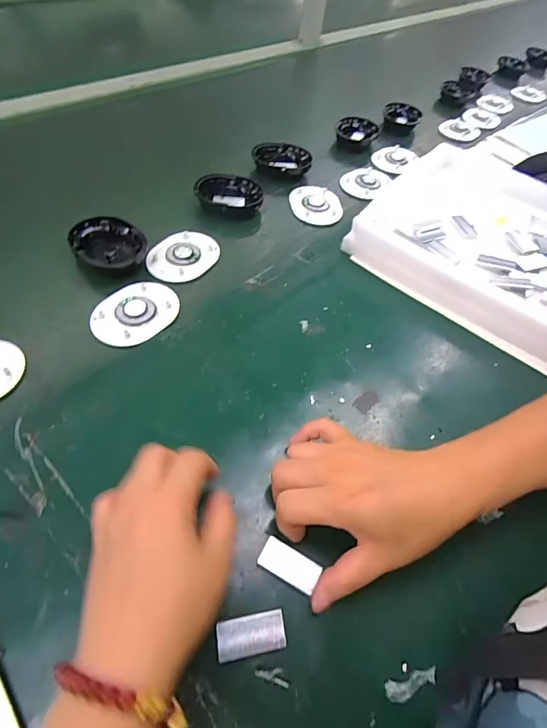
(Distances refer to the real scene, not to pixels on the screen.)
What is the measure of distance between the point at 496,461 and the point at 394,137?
62.5cm

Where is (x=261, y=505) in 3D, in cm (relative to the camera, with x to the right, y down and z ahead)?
(-0.9, 10.8, 31.6)

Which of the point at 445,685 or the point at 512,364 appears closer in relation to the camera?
the point at 445,685

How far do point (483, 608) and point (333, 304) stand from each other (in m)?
0.297

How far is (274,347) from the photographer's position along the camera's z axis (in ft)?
1.314

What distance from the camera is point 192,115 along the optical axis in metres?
0.795

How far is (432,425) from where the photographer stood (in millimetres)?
365

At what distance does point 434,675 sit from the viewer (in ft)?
0.856

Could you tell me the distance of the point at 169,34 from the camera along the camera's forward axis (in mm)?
1080

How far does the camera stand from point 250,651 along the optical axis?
0.257 m

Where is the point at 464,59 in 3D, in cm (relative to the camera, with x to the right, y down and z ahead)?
(62.4, -99.6, 125.2)

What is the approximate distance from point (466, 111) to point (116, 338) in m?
0.841

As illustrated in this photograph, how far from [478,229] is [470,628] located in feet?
1.497

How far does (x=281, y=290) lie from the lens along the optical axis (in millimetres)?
447

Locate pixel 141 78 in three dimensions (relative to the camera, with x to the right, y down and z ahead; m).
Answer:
(-0.239, -0.520, 0.707)

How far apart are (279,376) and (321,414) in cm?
5.4

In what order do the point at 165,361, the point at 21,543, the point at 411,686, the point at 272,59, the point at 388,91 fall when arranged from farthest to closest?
1. the point at 388,91
2. the point at 272,59
3. the point at 165,361
4. the point at 21,543
5. the point at 411,686

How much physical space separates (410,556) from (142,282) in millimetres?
356

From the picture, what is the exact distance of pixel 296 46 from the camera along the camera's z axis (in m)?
0.898

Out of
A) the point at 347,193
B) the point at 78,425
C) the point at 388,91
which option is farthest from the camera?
the point at 388,91

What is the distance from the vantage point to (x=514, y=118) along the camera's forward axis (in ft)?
2.647

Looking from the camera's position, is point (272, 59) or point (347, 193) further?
point (272, 59)

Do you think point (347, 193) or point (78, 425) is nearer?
point (78, 425)
